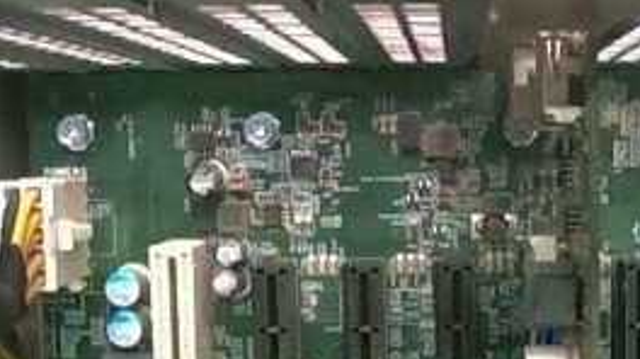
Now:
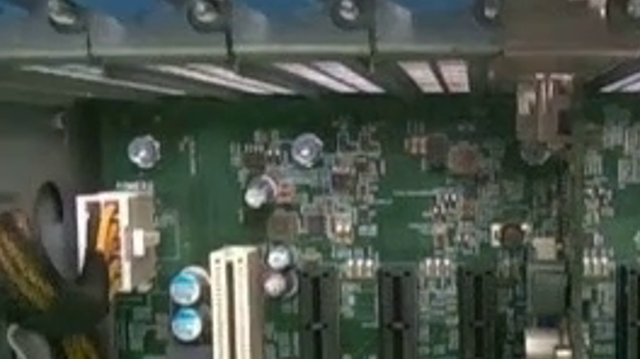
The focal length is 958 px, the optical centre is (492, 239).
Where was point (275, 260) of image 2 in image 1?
[224, 255]
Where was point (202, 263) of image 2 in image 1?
[141, 258]
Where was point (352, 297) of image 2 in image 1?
[314, 296]
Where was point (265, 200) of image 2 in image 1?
[213, 186]
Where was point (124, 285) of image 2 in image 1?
[49, 283]
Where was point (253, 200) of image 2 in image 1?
[199, 186]
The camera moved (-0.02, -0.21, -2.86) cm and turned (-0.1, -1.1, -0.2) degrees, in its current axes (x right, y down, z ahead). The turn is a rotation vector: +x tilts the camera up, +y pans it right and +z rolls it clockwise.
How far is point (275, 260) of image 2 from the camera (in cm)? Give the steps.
Same point in image 1: (224, 255)
Lens distortion: small
Corrected for the turn = (224, 255) rotated by (0.1, 1.1, 0.2) degrees = (244, 252)
Shift in x = 244 − 275 = -31 px
Pixels from centre = 244 − 492 = -248 px
Depth = (focal length × move right − pixels from centre × move ahead) / shift = (958 × (-0.02) − (-248) × (-2.86)) / (-31) = (-19.16 − 709.28) / (-31) = -728.44 / (-31) = 23.5 cm
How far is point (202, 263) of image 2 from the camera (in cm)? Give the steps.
Same point in image 1: (141, 258)
Lens distortion: small
Corrected for the turn = (141, 258) rotated by (0.1, 1.1, 0.2) degrees = (162, 255)
Shift in x = 162 − 202 = -40 px
Pixels from centre = 162 − 492 = -330 px
Depth = (focal length × move right − pixels from centre × move ahead) / shift = (958 × (-0.02) − (-330) × (-2.86)) / (-40) = (-19.16 − 943.8) / (-40) = -962.96 / (-40) = 24.1 cm
